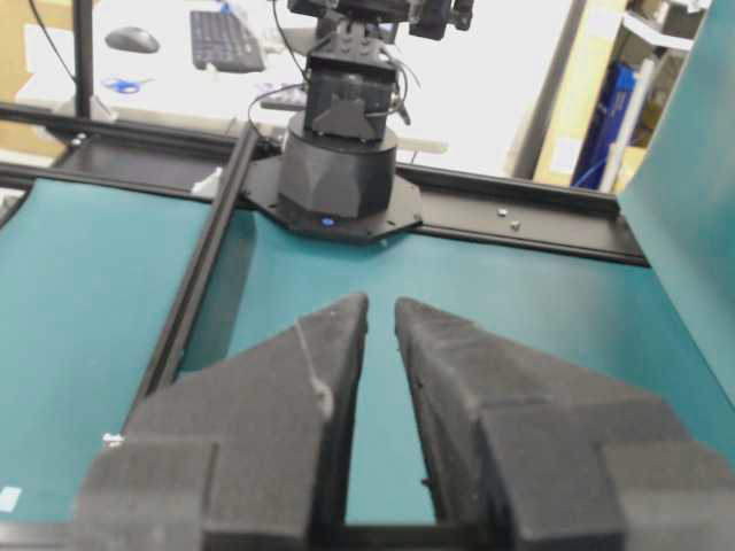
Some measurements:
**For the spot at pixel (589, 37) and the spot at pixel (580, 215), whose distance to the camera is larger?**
The spot at pixel (589, 37)

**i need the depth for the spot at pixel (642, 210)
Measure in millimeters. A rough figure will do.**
Around 876mm

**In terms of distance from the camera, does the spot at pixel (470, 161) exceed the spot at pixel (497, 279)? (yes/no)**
Yes

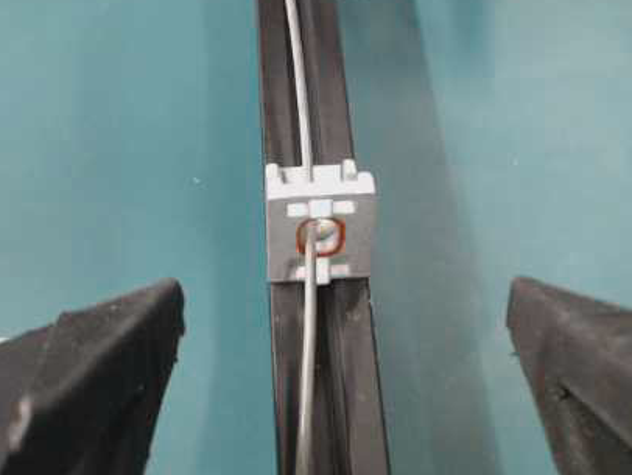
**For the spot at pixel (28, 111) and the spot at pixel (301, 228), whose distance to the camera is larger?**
The spot at pixel (28, 111)

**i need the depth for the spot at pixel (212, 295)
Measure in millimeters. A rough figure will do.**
Around 239mm

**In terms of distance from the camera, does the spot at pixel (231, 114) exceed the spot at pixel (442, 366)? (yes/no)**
Yes

